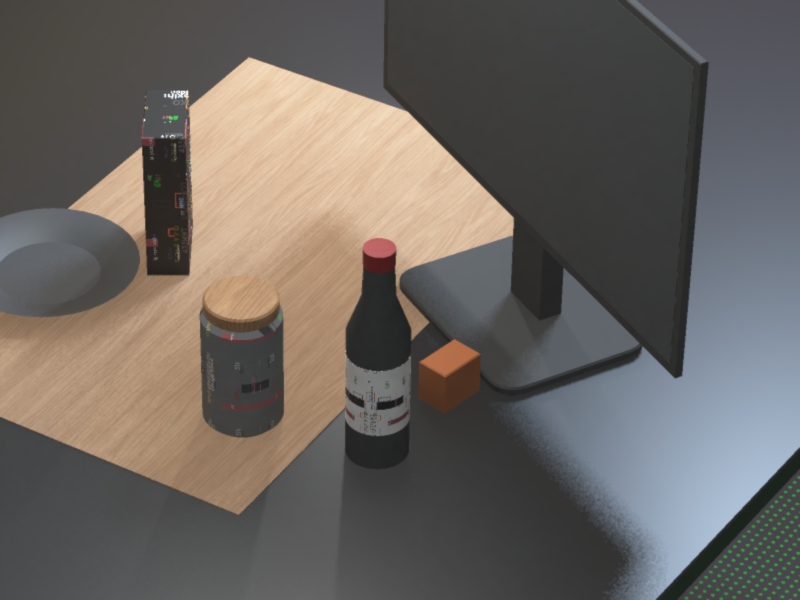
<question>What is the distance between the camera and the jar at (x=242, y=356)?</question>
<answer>approx. 297 cm</answer>
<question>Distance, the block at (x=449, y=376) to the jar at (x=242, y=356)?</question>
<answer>approx. 21 cm</answer>
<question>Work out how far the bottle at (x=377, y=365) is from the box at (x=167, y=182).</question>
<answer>approx. 36 cm</answer>
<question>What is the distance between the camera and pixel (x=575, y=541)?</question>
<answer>approx. 292 cm</answer>
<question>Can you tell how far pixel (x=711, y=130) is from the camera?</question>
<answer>approx. 346 cm</answer>
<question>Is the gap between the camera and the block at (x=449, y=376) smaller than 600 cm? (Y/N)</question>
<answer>Y</answer>
